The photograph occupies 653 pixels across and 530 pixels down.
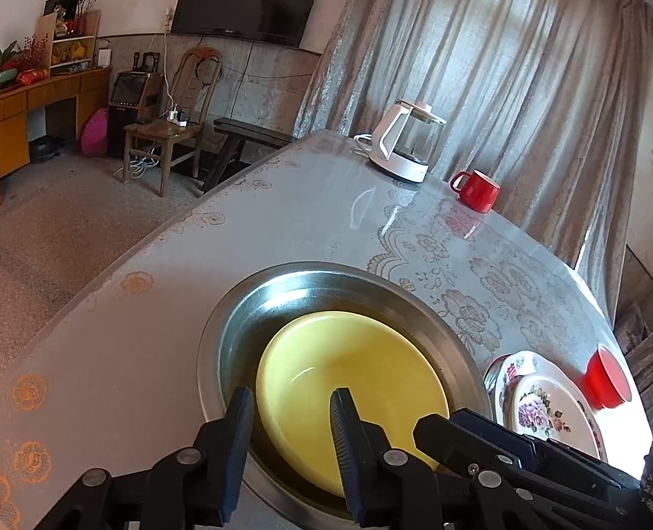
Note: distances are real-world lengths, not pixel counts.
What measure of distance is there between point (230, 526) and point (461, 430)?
0.122 meters

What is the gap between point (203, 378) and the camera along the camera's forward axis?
0.123m

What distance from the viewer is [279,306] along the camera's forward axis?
19.1 cm

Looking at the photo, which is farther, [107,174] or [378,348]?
[107,174]

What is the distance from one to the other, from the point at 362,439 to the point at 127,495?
0.069 metres

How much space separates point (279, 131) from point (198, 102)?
2.019 ft

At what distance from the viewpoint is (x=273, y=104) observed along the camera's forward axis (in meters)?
1.881

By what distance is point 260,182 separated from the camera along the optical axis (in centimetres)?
42.0

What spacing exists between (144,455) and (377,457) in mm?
130

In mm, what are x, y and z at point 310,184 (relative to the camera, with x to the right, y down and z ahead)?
(-22, -123, 471)

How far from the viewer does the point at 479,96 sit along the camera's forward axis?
4.886 ft

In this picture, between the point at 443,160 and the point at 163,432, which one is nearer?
the point at 163,432

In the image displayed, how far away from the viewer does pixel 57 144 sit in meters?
1.827

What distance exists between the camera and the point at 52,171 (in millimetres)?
1657

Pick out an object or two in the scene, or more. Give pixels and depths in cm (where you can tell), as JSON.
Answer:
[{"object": "wide steel basin", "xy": [241, 314], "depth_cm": 16.5}, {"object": "red mug", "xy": [476, 190], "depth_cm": 70.9}, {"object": "white-based glass kettle", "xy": [406, 143]}, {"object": "red bowl", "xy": [608, 378]}, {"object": "larger floral plate", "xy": [546, 407], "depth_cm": 23.8}, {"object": "yellow bowl", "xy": [354, 381]}]

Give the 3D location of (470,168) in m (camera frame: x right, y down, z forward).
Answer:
(0.877, -0.610, 1.739)

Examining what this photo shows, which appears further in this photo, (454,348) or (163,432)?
(454,348)

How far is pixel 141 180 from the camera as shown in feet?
6.073
